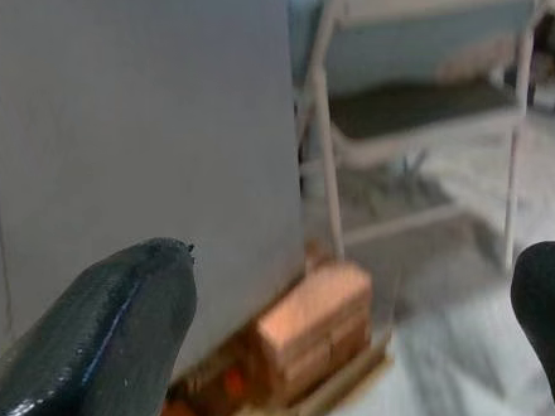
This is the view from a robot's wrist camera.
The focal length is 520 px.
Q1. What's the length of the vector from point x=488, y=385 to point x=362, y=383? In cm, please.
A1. 23.6 centimetres

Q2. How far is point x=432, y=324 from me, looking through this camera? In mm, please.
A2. 1021 millimetres

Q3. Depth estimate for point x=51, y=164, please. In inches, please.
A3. 19.1 inches

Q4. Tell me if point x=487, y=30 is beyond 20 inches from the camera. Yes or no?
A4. yes

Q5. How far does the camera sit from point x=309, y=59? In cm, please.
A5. 82.0 centimetres

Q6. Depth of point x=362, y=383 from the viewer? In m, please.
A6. 0.928 metres

